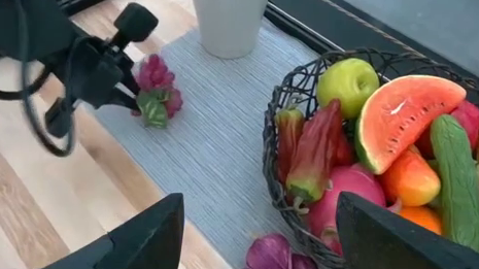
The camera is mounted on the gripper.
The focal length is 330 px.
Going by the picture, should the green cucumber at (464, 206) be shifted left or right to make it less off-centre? left
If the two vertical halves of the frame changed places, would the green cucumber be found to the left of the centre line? yes
